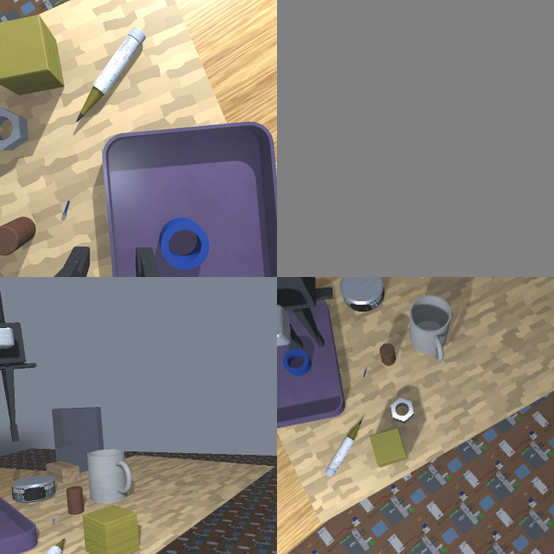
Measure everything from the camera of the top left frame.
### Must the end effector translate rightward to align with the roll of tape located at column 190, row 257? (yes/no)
Yes.

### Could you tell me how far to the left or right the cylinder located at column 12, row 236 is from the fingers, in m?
That's 0.099 m left.

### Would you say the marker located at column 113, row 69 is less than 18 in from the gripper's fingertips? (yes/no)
Yes.

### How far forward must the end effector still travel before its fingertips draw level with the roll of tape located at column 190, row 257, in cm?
Estimated 12.1 cm.

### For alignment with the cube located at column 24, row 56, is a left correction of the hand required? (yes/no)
Yes.

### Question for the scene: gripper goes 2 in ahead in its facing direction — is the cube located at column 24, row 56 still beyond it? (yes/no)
Yes.

